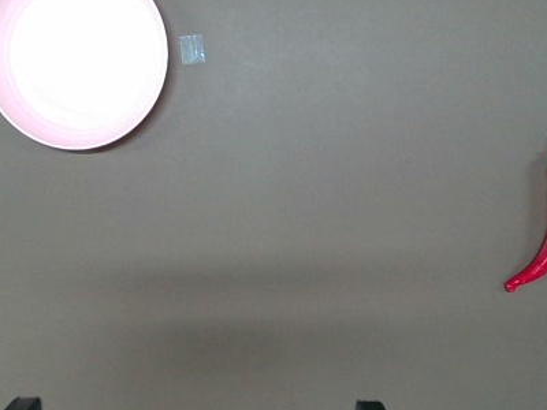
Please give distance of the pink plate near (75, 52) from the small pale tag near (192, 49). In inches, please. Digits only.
5
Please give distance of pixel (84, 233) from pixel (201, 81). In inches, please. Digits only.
8
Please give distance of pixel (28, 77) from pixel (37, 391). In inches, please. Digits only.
14
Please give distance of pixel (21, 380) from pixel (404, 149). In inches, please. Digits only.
20
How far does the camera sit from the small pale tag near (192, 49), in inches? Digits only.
22
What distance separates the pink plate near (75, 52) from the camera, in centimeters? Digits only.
55
